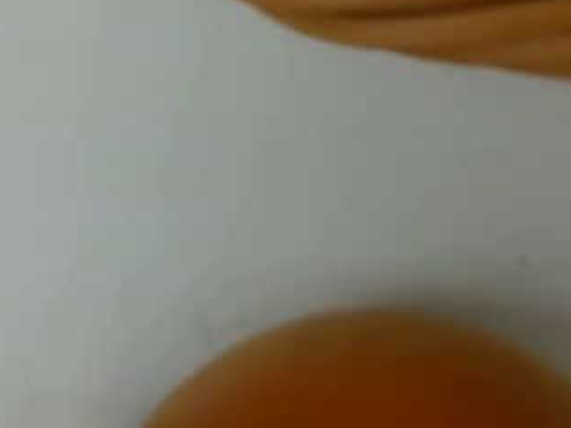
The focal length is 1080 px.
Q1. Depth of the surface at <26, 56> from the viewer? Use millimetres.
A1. Approx. 165 mm.

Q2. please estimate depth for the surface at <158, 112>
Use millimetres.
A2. Approx. 161 mm.

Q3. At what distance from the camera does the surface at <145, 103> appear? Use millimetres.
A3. Approx. 162 mm.

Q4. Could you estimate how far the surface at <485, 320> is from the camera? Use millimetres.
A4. Approx. 152 mm.

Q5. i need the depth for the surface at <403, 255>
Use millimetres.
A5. Approx. 155 mm.

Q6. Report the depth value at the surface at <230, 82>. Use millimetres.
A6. Approx. 161 mm.

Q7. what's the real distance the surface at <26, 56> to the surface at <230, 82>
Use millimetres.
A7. Approx. 31 mm.

